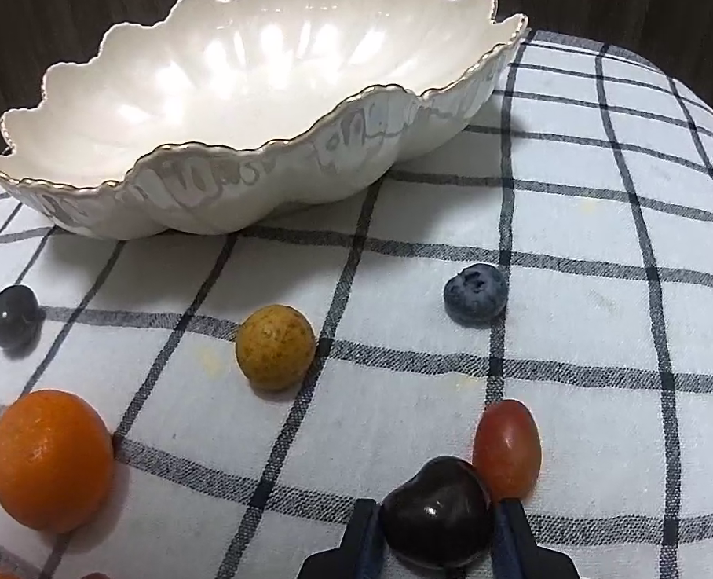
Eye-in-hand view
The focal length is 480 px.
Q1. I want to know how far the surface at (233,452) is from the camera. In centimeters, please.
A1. 14.1 cm

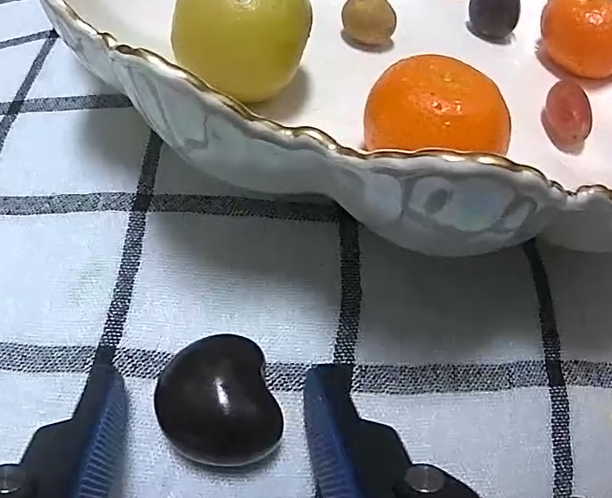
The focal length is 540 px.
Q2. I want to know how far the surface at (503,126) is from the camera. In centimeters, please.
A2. 14.7 cm

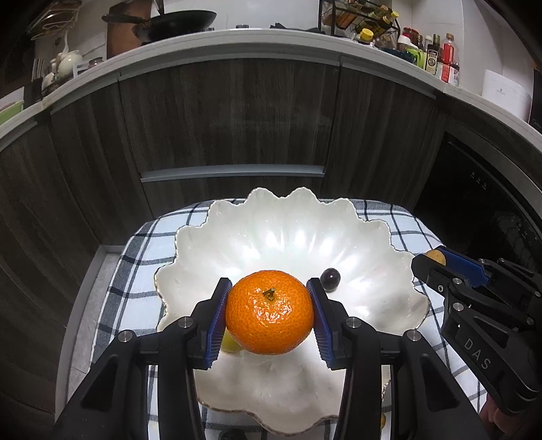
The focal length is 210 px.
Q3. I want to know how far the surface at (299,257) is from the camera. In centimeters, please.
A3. 28.5 cm

